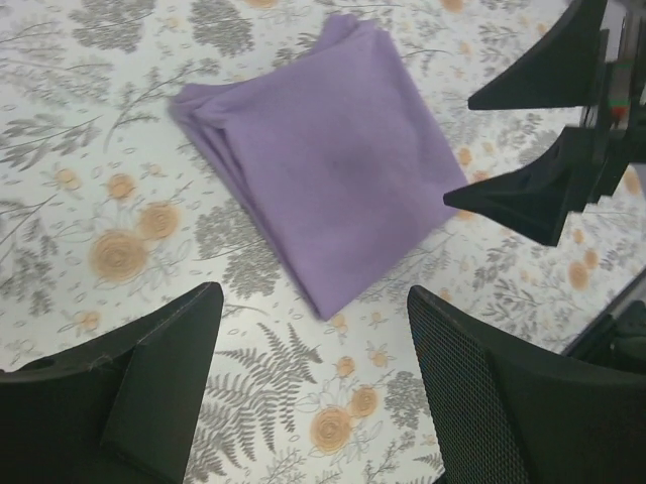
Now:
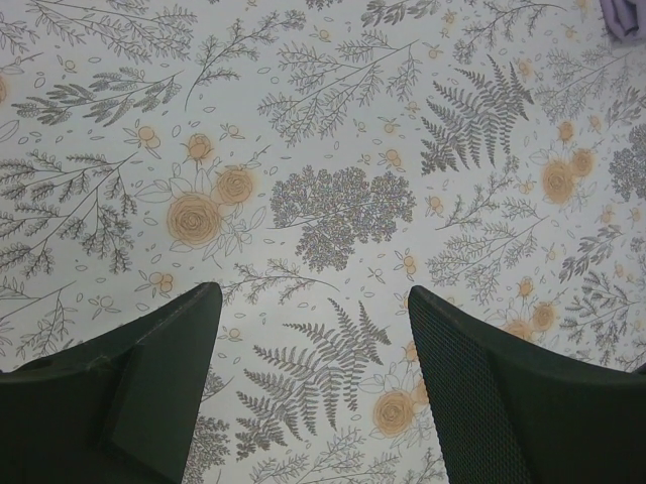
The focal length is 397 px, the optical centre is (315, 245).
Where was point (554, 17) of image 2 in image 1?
[442, 61]
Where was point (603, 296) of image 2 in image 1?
[513, 301]
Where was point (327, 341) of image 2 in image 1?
[260, 365]
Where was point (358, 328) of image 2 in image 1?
[290, 349]
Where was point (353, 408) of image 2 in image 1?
[291, 429]
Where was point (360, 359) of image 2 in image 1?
[294, 380]
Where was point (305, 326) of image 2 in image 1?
[236, 352]
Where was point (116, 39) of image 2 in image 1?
[31, 88]
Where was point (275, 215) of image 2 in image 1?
[200, 247]
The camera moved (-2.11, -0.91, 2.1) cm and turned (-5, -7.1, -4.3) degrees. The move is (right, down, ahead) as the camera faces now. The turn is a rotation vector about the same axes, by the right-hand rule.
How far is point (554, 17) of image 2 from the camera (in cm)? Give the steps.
Same point in image 1: (442, 61)
Lens distortion: small
With the camera's turn undone = (442, 61) rotated by (5, 7.1, 4.3) degrees = (523, 19)
Parallax in x = 523 - 554 = -31 px
Pixels from centre = 523 - 315 = 208 px
Depth = (focal length × move right - pixels from centre × move ahead) / parallax = (397 × (-2.11) - 208 × 2.1) / (-31) = (-837.67 - 436.8) / (-31) = -1274.47 / (-31) = 41.1 cm
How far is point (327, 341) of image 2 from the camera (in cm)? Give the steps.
Same point in image 1: (260, 365)
Lens distortion: small
With the camera's turn undone = (260, 365) rotated by (5, 7.1, 4.3) degrees = (303, 325)
Parallax in x = 303 - 327 = -24 px
Pixels from centre = 303 - 315 = -12 px
Depth = (focal length × move right - pixels from centre × move ahead) / parallax = (397 × (-2.11) - (-12) × 2.1) / (-24) = (-837.67 - (-25.2)) / (-24) = -812.47 / (-24) = 33.9 cm
